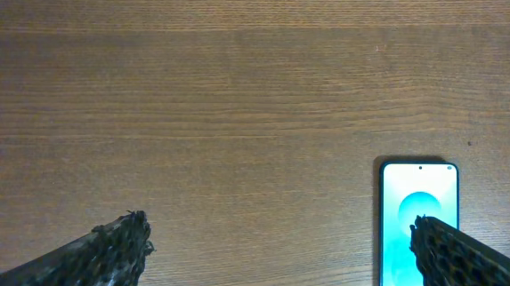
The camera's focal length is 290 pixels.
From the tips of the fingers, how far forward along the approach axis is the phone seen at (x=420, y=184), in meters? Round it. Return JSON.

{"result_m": 0.15}

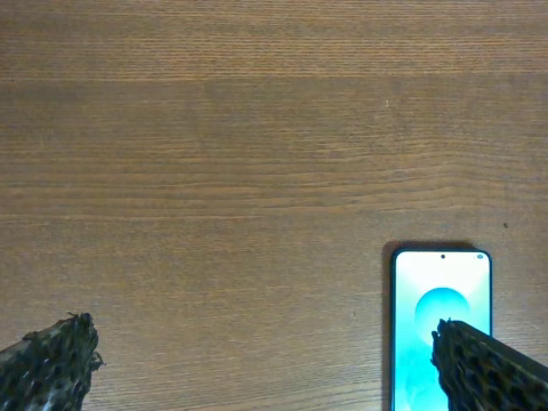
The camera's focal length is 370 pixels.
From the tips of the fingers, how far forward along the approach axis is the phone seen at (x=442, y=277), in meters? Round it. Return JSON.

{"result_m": 0.15}

